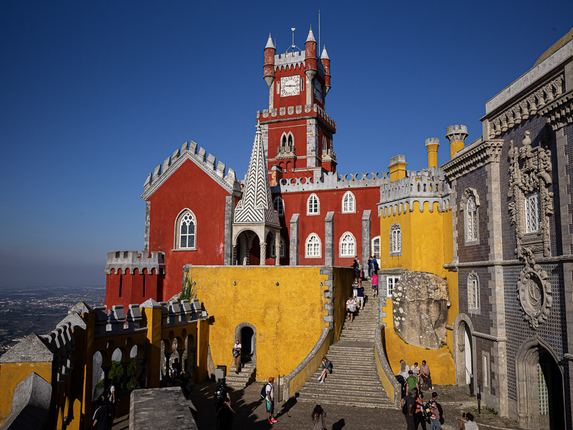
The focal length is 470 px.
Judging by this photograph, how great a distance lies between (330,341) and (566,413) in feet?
32.7

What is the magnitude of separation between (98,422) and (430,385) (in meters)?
12.0

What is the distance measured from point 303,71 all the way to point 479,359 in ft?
95.2

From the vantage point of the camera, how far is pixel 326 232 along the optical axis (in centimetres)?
3040

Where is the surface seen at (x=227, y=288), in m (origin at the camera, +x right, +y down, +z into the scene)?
(-2.81, 3.53, 22.48)

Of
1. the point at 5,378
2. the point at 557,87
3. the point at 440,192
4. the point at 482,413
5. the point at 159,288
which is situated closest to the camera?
the point at 5,378

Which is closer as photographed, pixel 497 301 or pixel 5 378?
pixel 5 378

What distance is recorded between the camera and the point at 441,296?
20.0 meters

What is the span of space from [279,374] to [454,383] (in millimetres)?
7539

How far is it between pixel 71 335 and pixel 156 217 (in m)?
16.9

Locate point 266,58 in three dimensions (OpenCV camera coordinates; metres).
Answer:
(-1.72, -13.63, 40.80)

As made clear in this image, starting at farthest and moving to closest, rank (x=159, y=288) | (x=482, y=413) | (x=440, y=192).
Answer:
(x=159, y=288)
(x=440, y=192)
(x=482, y=413)

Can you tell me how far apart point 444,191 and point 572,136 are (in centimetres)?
847

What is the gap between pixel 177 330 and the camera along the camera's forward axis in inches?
774

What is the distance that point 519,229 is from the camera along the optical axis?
14893 millimetres

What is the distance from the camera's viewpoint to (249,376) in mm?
20921

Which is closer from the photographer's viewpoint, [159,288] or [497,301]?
[497,301]

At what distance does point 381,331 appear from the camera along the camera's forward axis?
2059 cm

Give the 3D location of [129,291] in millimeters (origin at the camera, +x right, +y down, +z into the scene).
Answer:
(-9057, 4411, 27321)

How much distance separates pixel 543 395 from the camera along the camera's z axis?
48.2 feet

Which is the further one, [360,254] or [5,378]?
[360,254]

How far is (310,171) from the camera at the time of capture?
37.7 meters

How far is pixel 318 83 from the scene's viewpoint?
4119 centimetres
